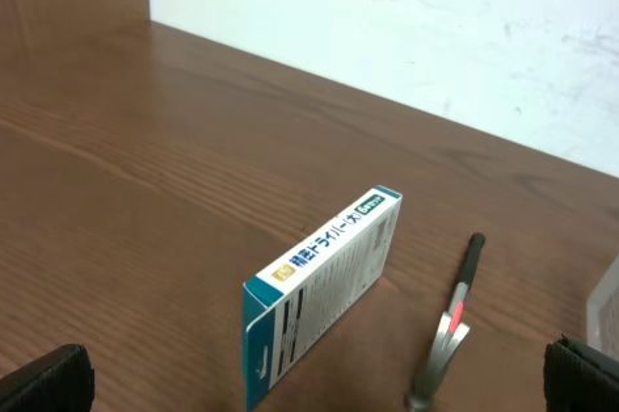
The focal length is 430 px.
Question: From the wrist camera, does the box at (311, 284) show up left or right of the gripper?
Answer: left

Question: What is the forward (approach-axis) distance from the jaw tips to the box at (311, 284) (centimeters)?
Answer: 11.7 centimeters

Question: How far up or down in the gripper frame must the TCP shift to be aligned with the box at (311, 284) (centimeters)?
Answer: down by 6.2 centimeters

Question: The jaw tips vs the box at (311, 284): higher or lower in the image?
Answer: lower

